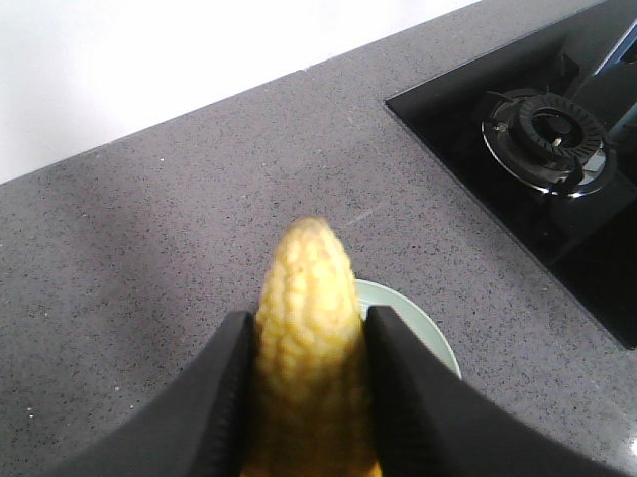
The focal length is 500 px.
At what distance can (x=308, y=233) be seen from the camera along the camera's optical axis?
0.115 m

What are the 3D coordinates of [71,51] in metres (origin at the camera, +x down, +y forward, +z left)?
(-0.172, 0.451, 0.227)

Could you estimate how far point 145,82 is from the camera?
532 mm

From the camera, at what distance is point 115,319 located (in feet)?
1.535

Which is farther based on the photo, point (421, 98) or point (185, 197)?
point (421, 98)

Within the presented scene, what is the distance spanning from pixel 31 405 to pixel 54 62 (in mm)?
303

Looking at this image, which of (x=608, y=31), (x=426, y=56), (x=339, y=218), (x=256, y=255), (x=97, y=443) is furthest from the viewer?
(x=608, y=31)

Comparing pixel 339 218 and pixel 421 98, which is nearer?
pixel 339 218

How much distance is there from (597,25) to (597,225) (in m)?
0.435

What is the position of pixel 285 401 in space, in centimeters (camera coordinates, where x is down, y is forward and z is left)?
(3.4, 10.5, 0.7)

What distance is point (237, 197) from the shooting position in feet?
1.825

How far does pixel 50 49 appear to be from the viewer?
1.435 ft

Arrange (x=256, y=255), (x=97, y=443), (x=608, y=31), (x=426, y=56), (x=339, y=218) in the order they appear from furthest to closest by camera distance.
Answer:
(x=608, y=31) > (x=426, y=56) > (x=339, y=218) > (x=256, y=255) > (x=97, y=443)

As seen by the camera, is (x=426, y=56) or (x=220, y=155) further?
(x=426, y=56)

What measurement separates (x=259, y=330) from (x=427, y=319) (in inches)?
15.54

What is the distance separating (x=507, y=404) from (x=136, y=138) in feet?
1.585

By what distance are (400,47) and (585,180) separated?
12.36 inches

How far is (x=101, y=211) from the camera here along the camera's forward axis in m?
0.521

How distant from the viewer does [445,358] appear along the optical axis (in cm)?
47.3

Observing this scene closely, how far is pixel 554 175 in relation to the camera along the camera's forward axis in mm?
619

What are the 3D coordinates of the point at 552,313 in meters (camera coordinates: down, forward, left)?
(0.079, 0.542, -0.248)

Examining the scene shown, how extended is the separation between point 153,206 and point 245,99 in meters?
0.194

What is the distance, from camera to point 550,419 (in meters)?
0.484
